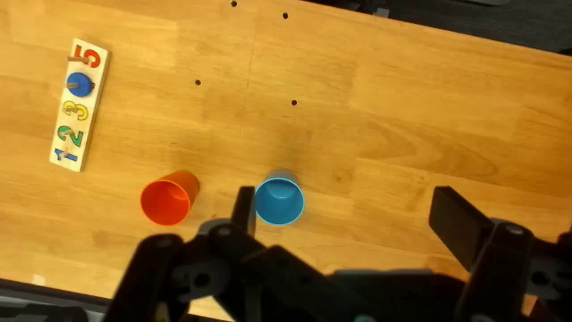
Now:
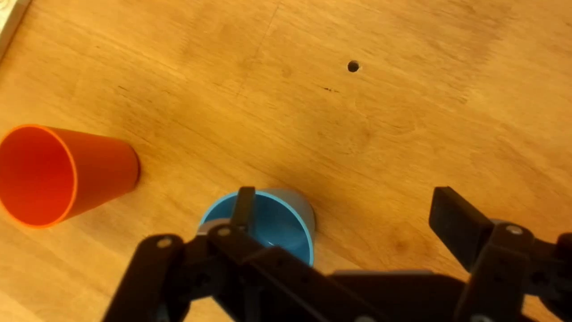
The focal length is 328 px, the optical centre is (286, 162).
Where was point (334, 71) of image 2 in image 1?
[285, 107]
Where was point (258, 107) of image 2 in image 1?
[253, 134]
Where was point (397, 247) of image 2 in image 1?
[337, 179]
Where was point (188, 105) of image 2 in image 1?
[215, 142]
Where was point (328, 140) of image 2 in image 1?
[292, 140]
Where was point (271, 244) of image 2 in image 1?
[280, 197]
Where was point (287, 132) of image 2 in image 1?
[271, 142]
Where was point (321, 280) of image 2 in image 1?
on the gripper
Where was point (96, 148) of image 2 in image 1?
[183, 180]
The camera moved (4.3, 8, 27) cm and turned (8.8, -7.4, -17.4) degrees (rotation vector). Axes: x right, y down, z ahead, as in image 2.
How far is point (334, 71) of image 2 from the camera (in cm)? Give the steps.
Match in image 1: (285, 107)
Lens distortion: small
Without the rotation = (285, 107) rotated by (-8.8, 7.4, 17.4) degrees = (336, 165)
Parallax in y = 165 - 71 = 94 px
Pixels from centre = 165 - 162 = 3 px
Depth = (focal length * move down - pixels from centre * move ahead) / parallax = (328 * 8 - 3 * 27) / 94 = (2624 - 81) / 94 = 2543 / 94 = 27.1 cm
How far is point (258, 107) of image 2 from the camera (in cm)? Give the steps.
Match in image 1: (253, 134)
Lens distortion: small
Without the rotation = (253, 134) rotated by (-8.8, 7.4, 17.4) degrees = (297, 182)
Parallax in y = 182 - 107 = 75 px
Pixels from centre = 182 - 162 = 20 px
Depth = (focal length * move down - pixels from centre * move ahead) / parallax = (328 * 8 - 20 * 27) / 75 = (2624 - 540) / 75 = 2084 / 75 = 27.8 cm
